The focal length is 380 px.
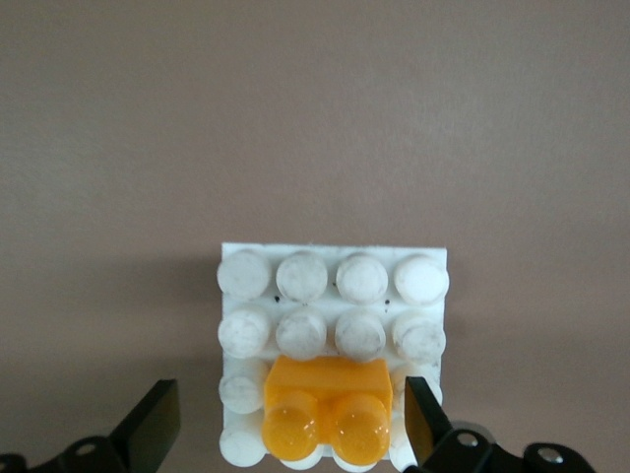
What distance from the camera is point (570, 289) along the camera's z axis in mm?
214

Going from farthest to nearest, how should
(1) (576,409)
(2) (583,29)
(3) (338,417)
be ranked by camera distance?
(1) (576,409), (2) (583,29), (3) (338,417)

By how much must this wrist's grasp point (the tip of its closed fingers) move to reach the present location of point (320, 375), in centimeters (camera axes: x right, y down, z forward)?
(1.1, 0.5, 2.6)

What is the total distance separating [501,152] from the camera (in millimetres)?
208

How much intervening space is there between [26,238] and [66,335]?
6.3cm

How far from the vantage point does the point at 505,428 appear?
224 millimetres

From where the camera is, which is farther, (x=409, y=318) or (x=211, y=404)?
(x=211, y=404)

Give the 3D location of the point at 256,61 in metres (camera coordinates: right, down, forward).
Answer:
(-0.034, -0.099, 0.210)

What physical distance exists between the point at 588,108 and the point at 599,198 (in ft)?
0.160

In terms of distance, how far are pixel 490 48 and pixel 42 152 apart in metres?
0.260

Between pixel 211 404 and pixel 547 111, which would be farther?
pixel 211 404

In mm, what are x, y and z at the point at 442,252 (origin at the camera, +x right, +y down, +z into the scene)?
(70, 7, 213)

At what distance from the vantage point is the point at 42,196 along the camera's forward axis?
0.224 metres

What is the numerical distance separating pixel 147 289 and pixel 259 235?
0.249 ft

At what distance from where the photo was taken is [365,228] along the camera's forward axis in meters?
0.216

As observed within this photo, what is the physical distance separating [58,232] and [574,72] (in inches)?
12.01

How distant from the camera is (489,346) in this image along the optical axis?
0.219 meters

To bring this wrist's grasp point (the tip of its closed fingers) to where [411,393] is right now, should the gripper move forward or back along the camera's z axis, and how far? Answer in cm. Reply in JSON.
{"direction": "back", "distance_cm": 2.8}

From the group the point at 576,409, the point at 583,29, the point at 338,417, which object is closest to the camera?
the point at 338,417

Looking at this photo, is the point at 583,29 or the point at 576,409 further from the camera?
the point at 576,409

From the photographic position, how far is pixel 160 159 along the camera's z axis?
218 mm

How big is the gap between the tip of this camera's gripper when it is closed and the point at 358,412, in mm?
32

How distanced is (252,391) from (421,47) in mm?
208

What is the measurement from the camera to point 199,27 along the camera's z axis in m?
0.209

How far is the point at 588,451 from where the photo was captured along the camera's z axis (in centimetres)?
22.3

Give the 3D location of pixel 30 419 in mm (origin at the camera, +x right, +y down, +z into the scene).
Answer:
(-183, 113, 240)

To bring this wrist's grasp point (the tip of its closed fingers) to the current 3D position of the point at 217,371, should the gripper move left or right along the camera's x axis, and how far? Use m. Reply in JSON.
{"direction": "left", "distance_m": 0.051}
